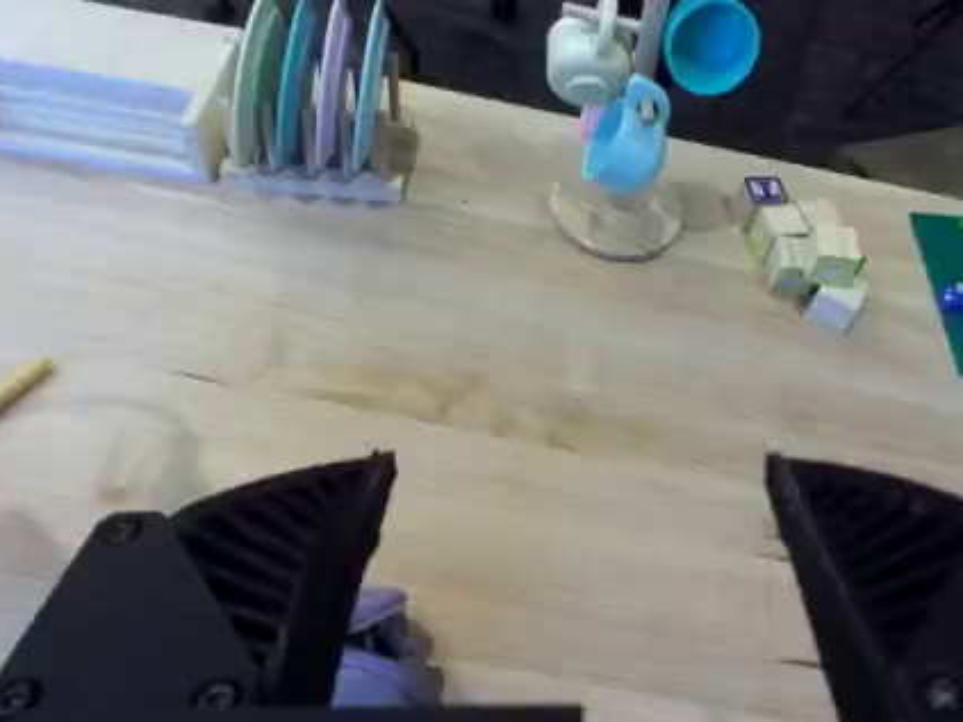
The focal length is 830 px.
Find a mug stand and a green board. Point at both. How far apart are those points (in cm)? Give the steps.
Mug stand: pixel (624, 226), depth ≈ 61.6 cm
Green board: pixel (959, 240), depth ≈ 66.7 cm
Offset in the image plane ≈ 27.1 cm
Depth offset = 66.7 - 61.6 = 5.1 cm
Distance = √(offset in the image plane² + depth offset²) = √(27.1² + 5.1²) = 27.6 cm
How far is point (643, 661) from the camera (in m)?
0.451
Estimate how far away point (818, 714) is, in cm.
44.9
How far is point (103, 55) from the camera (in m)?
0.572
